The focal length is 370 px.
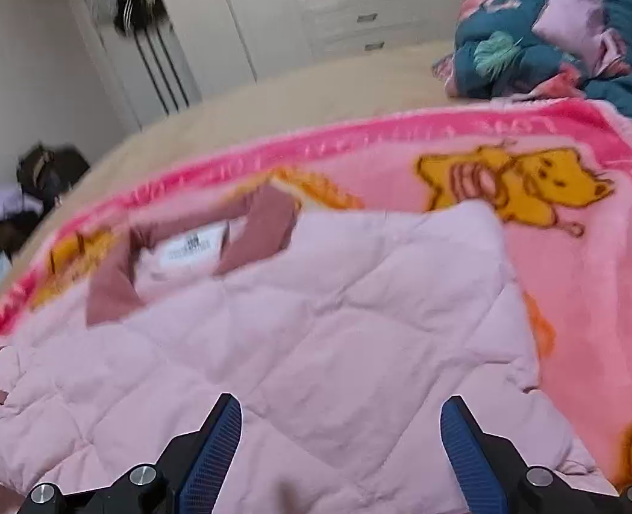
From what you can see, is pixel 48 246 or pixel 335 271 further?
pixel 48 246

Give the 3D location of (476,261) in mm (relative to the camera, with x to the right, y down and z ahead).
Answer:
(91, 1, 197)

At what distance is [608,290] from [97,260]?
1.976 ft

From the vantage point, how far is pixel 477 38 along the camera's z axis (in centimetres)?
57.8

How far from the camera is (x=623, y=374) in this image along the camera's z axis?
6.18 inches

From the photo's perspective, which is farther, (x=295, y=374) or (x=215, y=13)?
(x=215, y=13)

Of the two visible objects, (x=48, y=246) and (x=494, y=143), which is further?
(x=48, y=246)

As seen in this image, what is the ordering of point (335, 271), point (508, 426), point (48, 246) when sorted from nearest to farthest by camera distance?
point (508, 426)
point (335, 271)
point (48, 246)

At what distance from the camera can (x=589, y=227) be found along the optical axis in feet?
0.851

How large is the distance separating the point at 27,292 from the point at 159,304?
42.5 centimetres

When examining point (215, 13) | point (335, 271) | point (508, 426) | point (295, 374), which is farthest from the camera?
point (215, 13)

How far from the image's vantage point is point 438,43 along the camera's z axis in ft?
4.118

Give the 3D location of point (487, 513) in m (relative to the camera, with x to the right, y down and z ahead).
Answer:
(0.038, 0.057, 0.062)

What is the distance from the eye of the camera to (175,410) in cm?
16.7

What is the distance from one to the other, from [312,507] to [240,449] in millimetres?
44

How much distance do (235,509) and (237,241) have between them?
231 millimetres

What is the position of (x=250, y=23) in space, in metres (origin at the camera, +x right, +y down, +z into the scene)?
(-0.443, -1.527, 2.036)

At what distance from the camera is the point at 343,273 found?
222 mm

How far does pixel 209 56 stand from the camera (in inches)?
84.91

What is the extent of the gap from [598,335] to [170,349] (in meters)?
0.275

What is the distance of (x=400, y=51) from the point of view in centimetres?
125.1

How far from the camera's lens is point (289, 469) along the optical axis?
0.462 ft

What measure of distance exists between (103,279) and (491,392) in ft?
1.213
